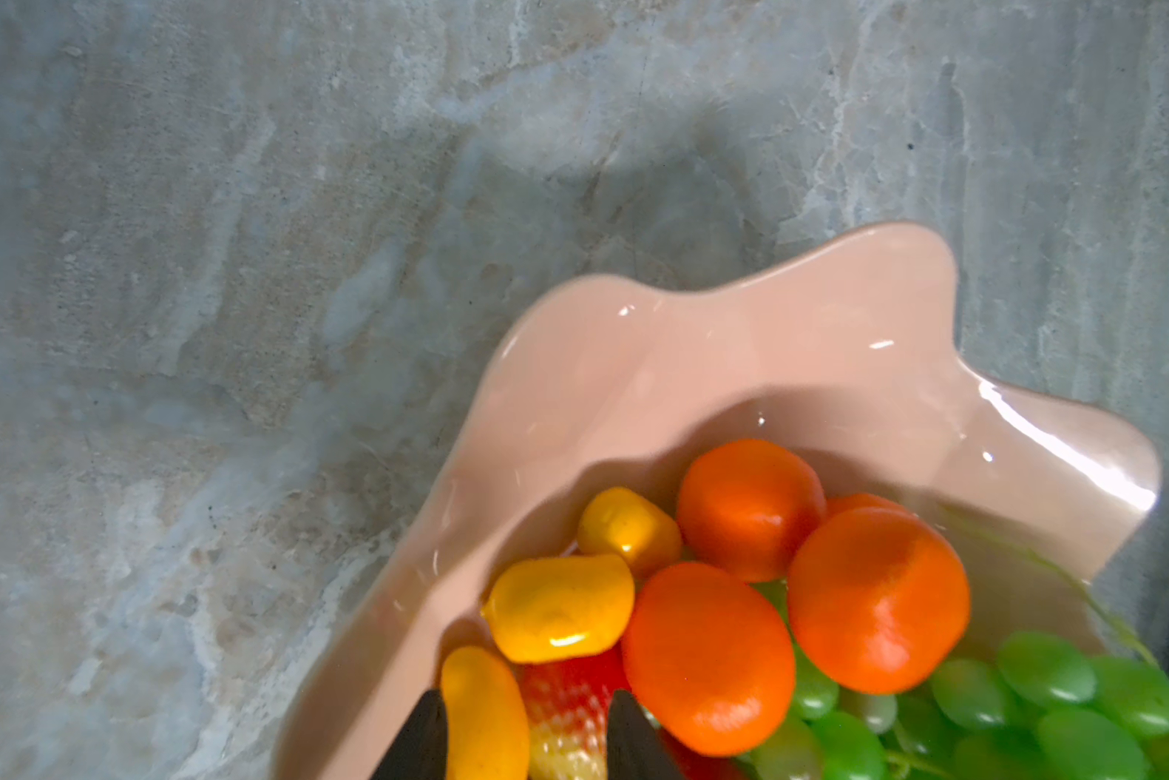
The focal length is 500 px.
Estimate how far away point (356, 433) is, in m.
0.16
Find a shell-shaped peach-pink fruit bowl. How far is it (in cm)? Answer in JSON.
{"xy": [810, 355], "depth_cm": 14.6}
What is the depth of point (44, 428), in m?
0.14
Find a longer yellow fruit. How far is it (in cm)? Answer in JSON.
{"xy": [559, 605], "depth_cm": 12.7}
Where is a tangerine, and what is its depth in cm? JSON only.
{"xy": [707, 648], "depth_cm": 12.4}
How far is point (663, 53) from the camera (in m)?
0.18
